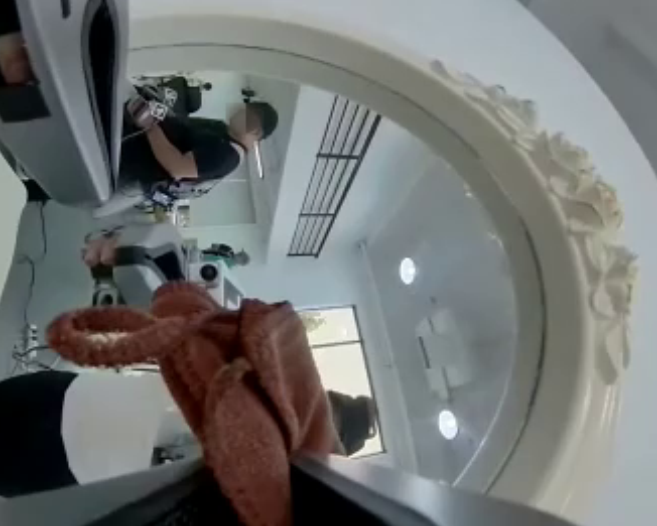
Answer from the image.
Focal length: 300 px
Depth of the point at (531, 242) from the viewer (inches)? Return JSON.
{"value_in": 9.2}
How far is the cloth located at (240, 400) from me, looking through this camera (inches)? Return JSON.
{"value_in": 3.4}
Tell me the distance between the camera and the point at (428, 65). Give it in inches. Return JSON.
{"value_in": 10.8}
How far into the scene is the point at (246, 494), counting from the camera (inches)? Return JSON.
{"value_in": 2.6}
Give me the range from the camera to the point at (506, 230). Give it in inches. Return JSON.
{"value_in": 10.0}
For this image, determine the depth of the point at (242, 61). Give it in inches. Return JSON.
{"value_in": 11.3}
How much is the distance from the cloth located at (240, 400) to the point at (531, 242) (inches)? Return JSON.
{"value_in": 9.8}
